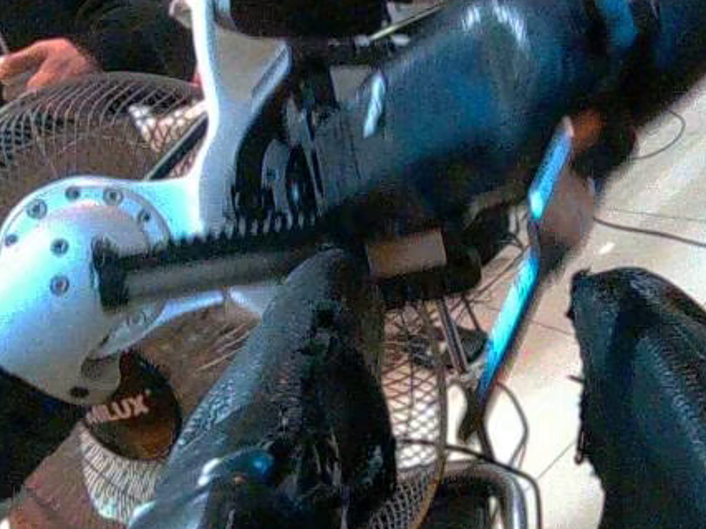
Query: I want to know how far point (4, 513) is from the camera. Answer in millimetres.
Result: Point (4, 513) sits about 239 millimetres away.
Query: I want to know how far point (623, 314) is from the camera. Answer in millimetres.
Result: Point (623, 314) sits about 81 millimetres away.
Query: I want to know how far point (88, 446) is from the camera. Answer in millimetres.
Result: Point (88, 446) sits about 567 millimetres away.
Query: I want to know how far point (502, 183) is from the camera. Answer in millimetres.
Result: Point (502, 183) sits about 87 millimetres away.
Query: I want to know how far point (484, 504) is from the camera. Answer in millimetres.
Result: Point (484, 504) sits about 740 millimetres away.
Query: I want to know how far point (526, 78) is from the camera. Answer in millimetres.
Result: Point (526, 78) sits about 75 millimetres away.
